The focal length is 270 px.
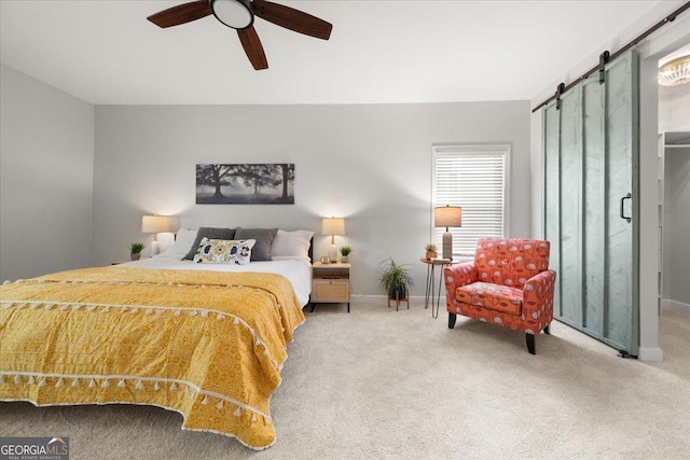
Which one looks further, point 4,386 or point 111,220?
point 111,220

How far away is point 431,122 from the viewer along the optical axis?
3.99 meters

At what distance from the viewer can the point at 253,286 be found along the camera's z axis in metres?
1.99

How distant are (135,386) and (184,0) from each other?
2.81m

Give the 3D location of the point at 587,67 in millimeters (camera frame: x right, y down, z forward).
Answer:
(2556, -1719, 2895)

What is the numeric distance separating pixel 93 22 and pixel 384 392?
12.9ft

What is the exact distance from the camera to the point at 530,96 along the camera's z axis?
3783 mm

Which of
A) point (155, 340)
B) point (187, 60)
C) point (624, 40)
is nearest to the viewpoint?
point (155, 340)

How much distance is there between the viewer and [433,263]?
3408 millimetres

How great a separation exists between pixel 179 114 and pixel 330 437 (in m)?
4.58

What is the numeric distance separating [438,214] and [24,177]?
518 centimetres

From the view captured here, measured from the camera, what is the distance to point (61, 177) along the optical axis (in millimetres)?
3781

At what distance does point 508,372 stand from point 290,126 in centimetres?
388

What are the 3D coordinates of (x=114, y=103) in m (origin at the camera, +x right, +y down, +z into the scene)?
(-3.49, -1.91, 4.15)

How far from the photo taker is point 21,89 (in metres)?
3.33

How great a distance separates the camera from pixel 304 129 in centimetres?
407

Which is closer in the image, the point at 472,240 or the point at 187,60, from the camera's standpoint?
the point at 187,60

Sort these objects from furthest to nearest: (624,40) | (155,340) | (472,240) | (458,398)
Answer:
(472,240) → (624,40) → (458,398) → (155,340)

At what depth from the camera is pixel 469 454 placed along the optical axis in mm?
1358

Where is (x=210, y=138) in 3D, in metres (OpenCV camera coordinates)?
(-2.02, -1.38, 4.12)

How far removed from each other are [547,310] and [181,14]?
3813 mm

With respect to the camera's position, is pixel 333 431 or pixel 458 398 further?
pixel 458 398

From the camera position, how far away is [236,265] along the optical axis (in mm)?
2979
